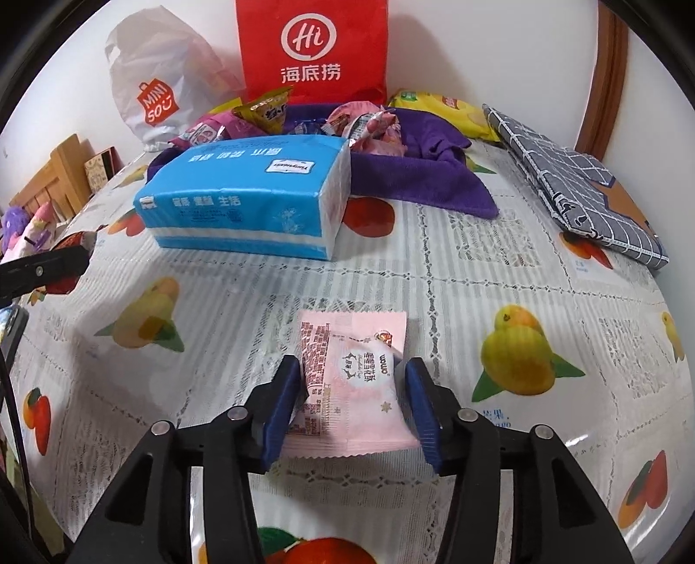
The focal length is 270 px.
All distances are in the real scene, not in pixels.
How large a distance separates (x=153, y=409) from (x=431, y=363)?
15.1 centimetres

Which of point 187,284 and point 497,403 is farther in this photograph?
point 187,284

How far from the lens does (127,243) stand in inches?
7.58

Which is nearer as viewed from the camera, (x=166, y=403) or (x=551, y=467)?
(x=551, y=467)

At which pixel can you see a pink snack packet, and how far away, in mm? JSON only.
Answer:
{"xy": [352, 382], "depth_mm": 98}

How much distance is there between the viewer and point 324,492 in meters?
0.090

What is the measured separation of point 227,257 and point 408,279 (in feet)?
0.414

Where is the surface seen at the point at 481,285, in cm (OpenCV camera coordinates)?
(8.4, -0.7, 16.2)

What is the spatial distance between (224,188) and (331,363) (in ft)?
0.376

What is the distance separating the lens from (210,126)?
210 millimetres

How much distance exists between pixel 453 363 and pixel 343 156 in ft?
0.479

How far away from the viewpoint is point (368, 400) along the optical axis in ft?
0.306

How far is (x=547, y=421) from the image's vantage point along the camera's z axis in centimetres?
10.2

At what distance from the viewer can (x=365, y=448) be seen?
8.3 cm

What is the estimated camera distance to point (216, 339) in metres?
0.136

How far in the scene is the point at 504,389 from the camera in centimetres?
11.7

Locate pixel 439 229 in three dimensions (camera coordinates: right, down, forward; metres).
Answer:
(0.067, -0.051, 0.195)

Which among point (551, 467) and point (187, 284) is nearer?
point (551, 467)
